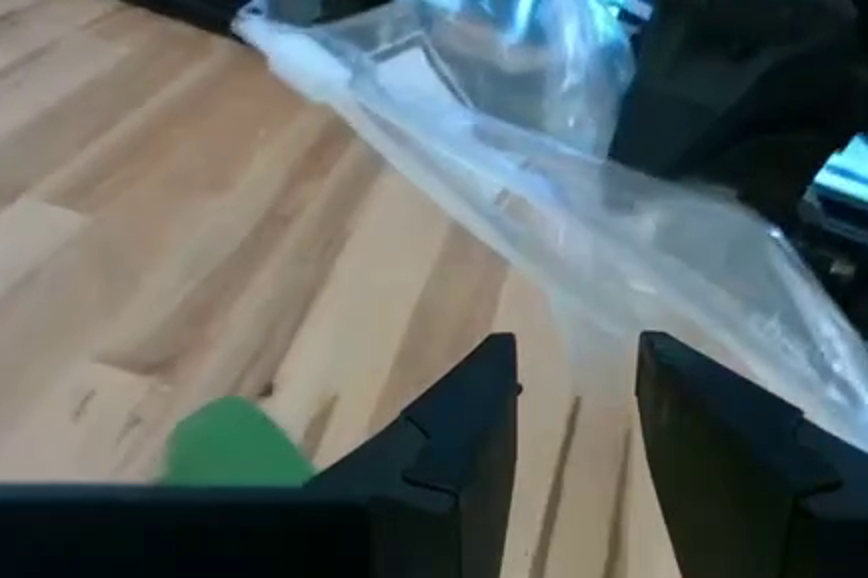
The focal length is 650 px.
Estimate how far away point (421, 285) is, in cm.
38.0
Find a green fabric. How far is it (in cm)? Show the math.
Position in the image: (231, 451)
Opposite edges: (169, 440), (293, 442)
Size in pixels = √((293 − 169)² + (442 − 440)²) = 124 px
Actual size ≈ 5.1 cm
Distance from the camera = focal length × actual size / size in pixels = 650 × 5.1 / 124 = 26.7 cm
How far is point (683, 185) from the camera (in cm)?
19.8
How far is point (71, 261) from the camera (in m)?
0.33
